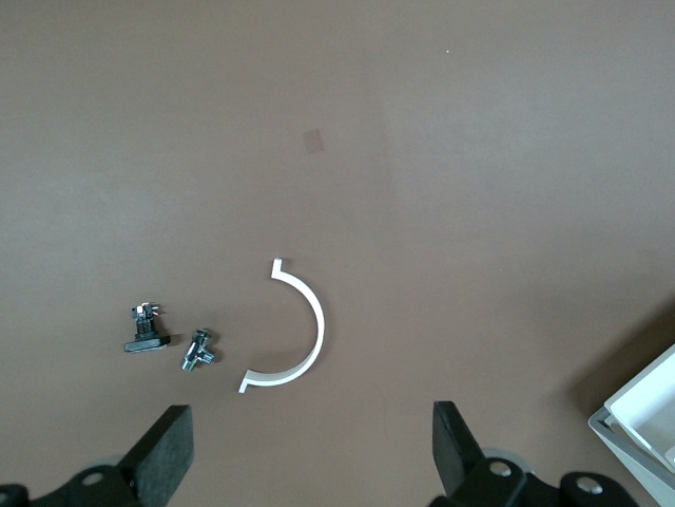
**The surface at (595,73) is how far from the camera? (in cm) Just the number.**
54.9

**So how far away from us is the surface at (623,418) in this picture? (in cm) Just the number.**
50.8

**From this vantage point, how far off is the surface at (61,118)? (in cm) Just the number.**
54.9

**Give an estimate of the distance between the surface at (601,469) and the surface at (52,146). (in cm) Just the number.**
91.5

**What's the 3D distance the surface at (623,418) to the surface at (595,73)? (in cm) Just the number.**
45.3

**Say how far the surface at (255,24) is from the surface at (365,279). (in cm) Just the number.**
37.2

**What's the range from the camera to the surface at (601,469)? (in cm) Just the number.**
60.7

